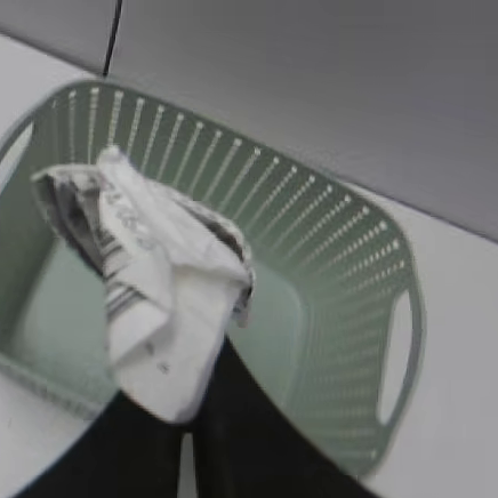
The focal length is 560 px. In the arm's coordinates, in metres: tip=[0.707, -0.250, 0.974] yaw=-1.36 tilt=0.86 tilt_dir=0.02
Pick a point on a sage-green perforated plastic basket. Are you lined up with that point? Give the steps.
Sage-green perforated plastic basket: pixel (330, 240)
Spot straight below the gripper: (106, 446)
Offset right in the picture ≈ 0.121 m
Offset up in the picture ≈ 0.110 m
Picture right, in the arm's axes = (cos(yaw), sin(yaw)) = (cos(-1.36), sin(-1.36)) = (0.209, -0.978)
Picture up, in the arm's axes = (-sin(yaw), cos(yaw)) = (0.978, 0.209)
Move = offset right × picture right + offset up × picture up = 0.121 × (0.209, -0.978) + 0.110 × (0.978, 0.209) = (0.133, -0.095) m
Target = tip + move = (0.707, -0.250) + (0.133, -0.095) = (0.840, -0.345) m
Distance to move = √(0.133² + (-0.095)²) = 0.163 m
Lined up (within 0.02 m)? 0.163 ≥ 0.02, so no
